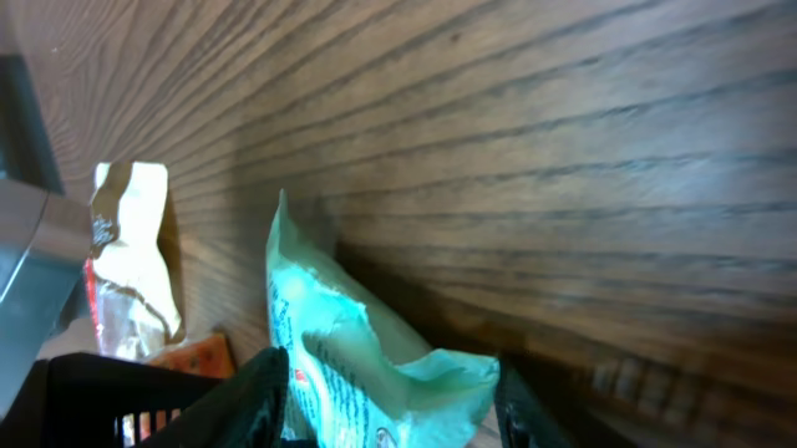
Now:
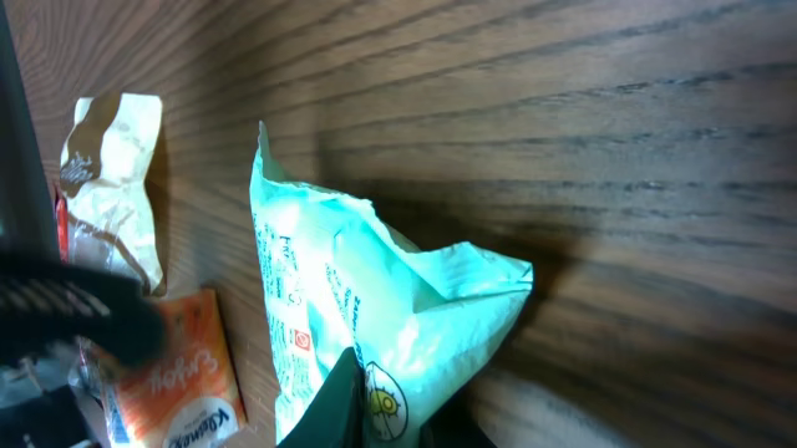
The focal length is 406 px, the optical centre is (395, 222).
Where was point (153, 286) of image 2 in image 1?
[173, 332]
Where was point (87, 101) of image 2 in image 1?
[105, 166]
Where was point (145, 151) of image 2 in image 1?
[155, 214]
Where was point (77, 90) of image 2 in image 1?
[97, 155]
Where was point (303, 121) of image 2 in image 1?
[278, 192]
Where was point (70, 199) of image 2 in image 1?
[95, 260]
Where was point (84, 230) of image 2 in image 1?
[108, 287]
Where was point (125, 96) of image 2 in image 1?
[135, 164]
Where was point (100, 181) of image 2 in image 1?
[119, 242]
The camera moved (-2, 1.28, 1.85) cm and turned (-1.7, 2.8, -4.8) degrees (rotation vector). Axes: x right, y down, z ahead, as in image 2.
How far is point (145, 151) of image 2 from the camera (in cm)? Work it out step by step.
Same point in image 1: (155, 214)
Lens distortion: small
Without the rotation = (155, 214) rotated by (1.7, -2.8, 4.8) degrees = (129, 180)
Parallax in y = 180 − 151 = 29 px
Pixels from centre = 180 − 222 = -42 px
Depth = (focal length × move down − pixels from centre × move ahead) ÷ parallax = (406 × 1.28 − (-42) × 1.85) ÷ 29 = (519.68 − (-77.7)) ÷ 29 = 597.38 ÷ 29 = 20.6 cm
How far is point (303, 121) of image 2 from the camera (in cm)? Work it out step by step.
Same point in image 1: (278, 192)
Lens distortion: small
Without the rotation = (278, 192) rotated by (1.7, -2.8, 4.8) degrees = (259, 169)
Parallax in y = 169 − 121 = 48 px
Pixels from centre = 169 − 222 = -53 px
Depth = (focal length × move down − pixels from centre × move ahead) ÷ parallax = (406 × 1.28 − (-53) × 1.85) ÷ 48 = (519.68 − (-98.05)) ÷ 48 = 617.73 ÷ 48 = 12.9 cm
